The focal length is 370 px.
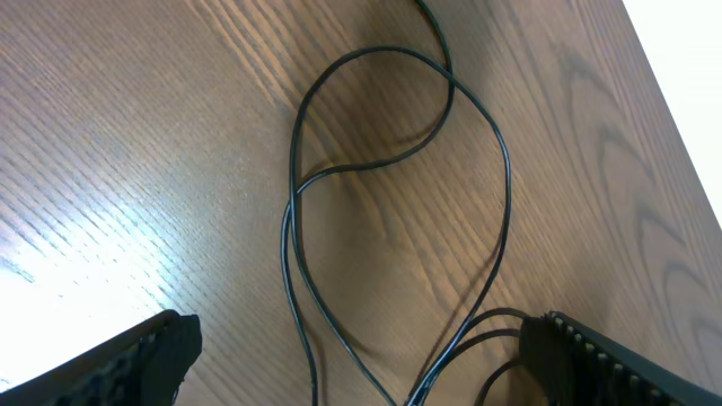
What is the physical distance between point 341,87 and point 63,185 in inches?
7.72

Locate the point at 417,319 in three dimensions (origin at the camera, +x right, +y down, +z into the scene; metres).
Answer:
(0.049, 0.104, 0.328)

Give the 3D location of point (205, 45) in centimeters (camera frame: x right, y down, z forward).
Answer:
(-10.7, -10.7, 24.7)

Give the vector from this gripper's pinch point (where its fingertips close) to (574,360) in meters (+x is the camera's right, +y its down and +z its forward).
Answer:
(0.047, 0.001, -0.015)

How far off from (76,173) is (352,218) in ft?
0.62

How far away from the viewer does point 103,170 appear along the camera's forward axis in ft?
0.77

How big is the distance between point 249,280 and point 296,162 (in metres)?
0.10

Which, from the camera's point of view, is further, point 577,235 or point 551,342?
point 577,235

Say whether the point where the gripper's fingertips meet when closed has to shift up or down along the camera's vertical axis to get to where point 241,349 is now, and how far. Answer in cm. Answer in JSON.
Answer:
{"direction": "down", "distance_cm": 7.7}

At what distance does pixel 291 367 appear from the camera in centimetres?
29.3

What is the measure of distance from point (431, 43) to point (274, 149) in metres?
0.16

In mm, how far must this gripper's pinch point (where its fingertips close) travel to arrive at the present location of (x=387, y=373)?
258

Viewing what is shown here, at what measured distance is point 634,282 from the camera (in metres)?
0.42

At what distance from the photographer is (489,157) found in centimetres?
33.5

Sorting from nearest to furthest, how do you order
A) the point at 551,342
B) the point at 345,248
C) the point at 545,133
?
the point at 551,342 < the point at 345,248 < the point at 545,133

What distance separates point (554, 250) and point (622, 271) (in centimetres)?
11.1

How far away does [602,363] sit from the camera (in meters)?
0.07

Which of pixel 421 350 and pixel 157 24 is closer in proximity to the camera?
pixel 157 24

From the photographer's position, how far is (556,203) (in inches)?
14.57

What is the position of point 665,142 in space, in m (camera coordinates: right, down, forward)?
(0.347, -0.070, 0.418)

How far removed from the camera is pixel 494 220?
0.35m

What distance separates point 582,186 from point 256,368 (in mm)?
357

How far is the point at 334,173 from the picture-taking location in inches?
11.22

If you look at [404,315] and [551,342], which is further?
[404,315]

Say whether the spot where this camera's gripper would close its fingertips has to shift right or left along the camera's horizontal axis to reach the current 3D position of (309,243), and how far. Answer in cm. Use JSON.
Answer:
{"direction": "left", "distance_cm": 4.1}

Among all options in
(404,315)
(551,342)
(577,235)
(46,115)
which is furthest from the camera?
(577,235)

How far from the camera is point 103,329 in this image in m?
0.24
